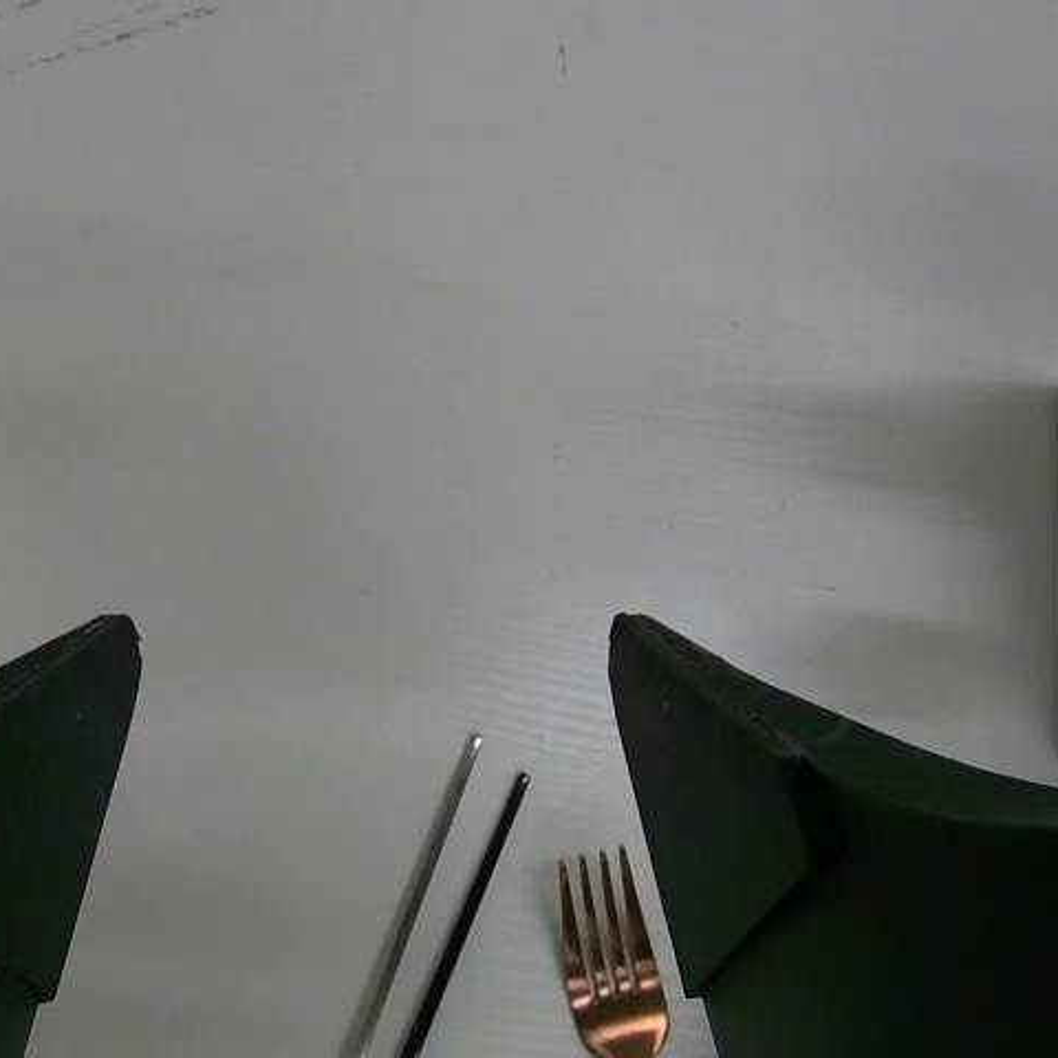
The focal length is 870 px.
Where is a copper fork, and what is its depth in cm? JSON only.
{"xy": [611, 990], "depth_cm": 24.1}
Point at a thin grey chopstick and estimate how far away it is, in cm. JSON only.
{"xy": [373, 1008], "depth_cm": 24.2}
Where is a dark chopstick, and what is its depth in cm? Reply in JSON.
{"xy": [479, 880], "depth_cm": 25.2}
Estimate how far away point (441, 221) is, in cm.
31.9
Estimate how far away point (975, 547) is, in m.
0.287
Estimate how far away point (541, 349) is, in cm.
30.5
